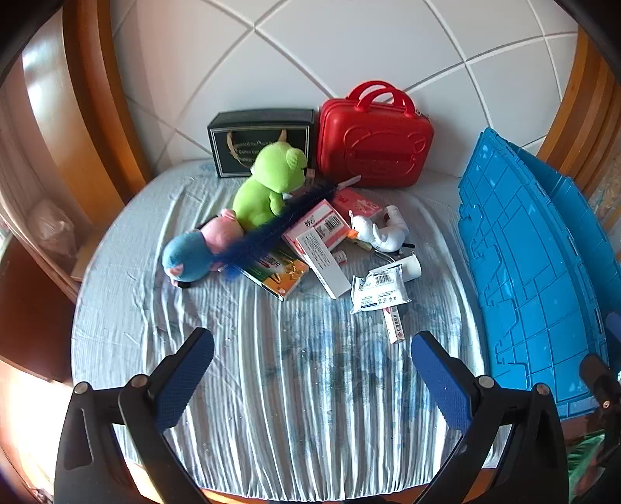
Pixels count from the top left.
### Where along the depth axis is the wipes pack @ <379, 291>, counting from the camera?
0.427 m

### Where along the depth axis is the red case @ <373, 140>, counting from the camera?
0.511 m

### Where along the depth axis is the dark blue duster @ <280, 225>, counting from the camera?
0.460 m

### Where along the depth axis is the white duck plush @ <380, 231>, counting from the camera?
0.472 m

### Where along the depth axis is the small pink tube box @ <395, 324>, counting from the camera?
0.416 m

### Where along the depth axis is the black gift box @ <260, 140>, counting from the camera?
0.557 m

### Looking at this photo, what's the depth of the green plush @ <272, 182>?
0.439 m

